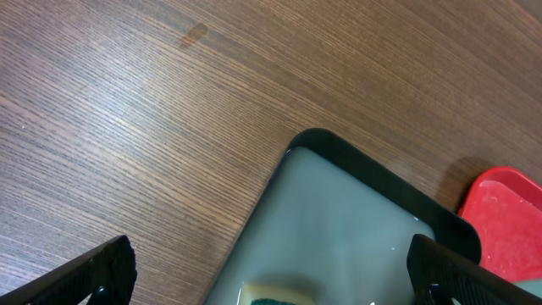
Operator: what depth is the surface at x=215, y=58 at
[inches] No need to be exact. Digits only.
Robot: 9
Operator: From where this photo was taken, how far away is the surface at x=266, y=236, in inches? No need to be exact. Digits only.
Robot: 9
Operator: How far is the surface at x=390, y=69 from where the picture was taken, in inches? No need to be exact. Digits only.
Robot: 11
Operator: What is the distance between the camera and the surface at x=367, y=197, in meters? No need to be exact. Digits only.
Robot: 0.24
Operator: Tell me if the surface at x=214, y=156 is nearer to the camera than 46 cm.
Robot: Yes.
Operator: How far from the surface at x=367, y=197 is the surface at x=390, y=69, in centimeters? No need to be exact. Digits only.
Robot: 13
